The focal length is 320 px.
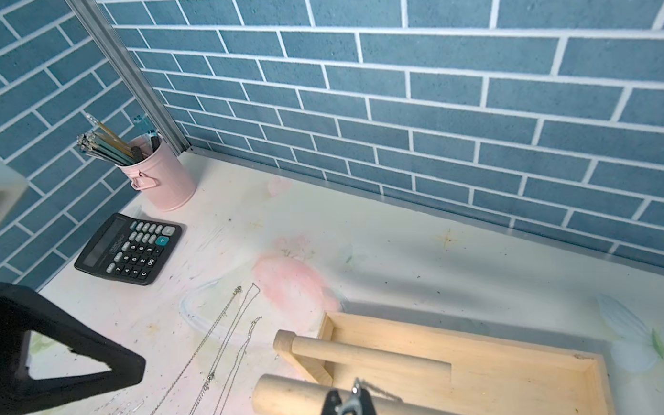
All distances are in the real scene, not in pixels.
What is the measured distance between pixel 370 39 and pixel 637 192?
350mm

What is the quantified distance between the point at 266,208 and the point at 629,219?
0.537 metres

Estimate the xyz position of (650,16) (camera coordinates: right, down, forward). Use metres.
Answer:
(0.258, -0.144, 0.259)

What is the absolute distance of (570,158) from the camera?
0.371m

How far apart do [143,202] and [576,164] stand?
768 millimetres

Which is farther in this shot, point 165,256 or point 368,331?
point 165,256

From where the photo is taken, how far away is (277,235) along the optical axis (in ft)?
1.848

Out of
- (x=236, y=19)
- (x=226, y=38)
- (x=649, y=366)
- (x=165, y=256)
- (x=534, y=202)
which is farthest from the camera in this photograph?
(x=165, y=256)

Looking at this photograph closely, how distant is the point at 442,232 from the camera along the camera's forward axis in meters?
0.493

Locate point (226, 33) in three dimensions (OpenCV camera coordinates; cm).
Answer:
(-16.2, -24.9, 51.0)

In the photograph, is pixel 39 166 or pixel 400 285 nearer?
pixel 400 285

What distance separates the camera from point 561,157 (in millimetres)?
375

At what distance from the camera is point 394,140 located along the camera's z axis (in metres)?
0.490

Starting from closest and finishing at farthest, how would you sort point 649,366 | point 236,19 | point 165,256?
point 649,366 → point 236,19 → point 165,256

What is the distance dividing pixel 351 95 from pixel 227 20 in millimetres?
212

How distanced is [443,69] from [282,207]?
1.155 ft

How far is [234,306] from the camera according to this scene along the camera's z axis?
0.494 meters

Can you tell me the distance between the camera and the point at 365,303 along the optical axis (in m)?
0.449

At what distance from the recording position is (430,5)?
0.336 metres

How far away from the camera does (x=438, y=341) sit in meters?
0.376

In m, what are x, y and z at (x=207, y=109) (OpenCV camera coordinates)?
(-0.259, -0.189, 0.686)

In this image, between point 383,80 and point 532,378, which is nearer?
point 532,378

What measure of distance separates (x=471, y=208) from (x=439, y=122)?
0.153 metres
